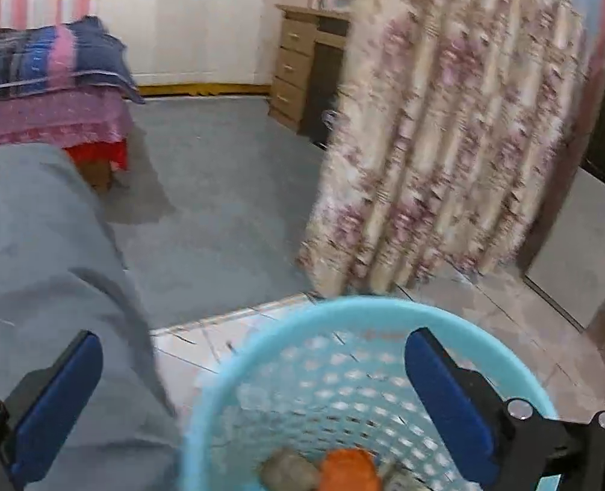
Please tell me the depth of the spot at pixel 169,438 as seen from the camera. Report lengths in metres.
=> About 0.19 m from the camera.
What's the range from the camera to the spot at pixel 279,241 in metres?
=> Roughly 1.21 m.
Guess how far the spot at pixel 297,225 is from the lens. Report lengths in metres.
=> About 1.31 m from the camera.
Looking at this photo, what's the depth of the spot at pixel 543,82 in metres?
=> About 0.80 m from the camera.
